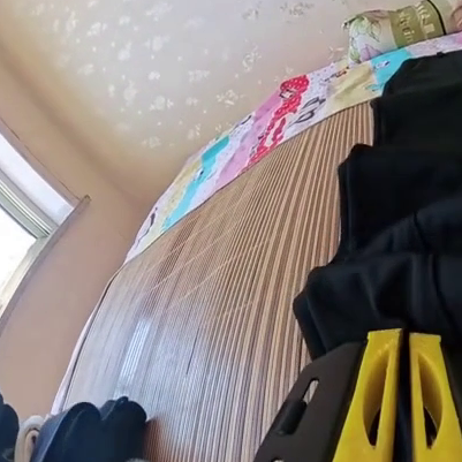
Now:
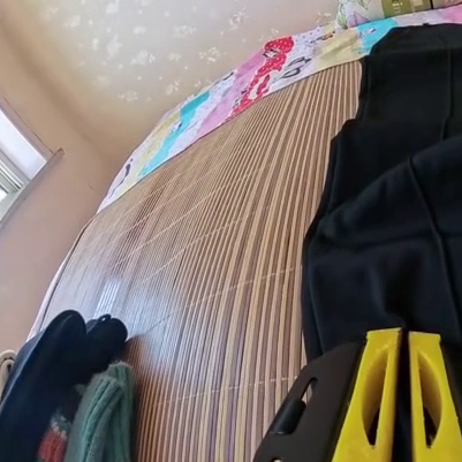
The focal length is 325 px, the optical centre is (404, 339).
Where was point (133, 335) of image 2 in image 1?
[153, 416]
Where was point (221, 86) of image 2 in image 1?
[240, 131]
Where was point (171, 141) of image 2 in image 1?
[192, 190]
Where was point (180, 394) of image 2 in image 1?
out of view
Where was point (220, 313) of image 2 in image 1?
[233, 415]
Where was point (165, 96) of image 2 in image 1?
[187, 141]
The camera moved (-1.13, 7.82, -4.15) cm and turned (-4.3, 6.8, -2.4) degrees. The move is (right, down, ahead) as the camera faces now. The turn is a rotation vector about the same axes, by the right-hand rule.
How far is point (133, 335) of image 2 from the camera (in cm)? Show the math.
Match in image 1: (153, 416)
Lens distortion: too large to triangulate
Depth by eye ≈ 40.0 cm
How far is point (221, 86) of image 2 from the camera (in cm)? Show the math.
Match in image 1: (240, 131)
Lens distortion: too large to triangulate
Depth by eye ≈ 116.0 cm
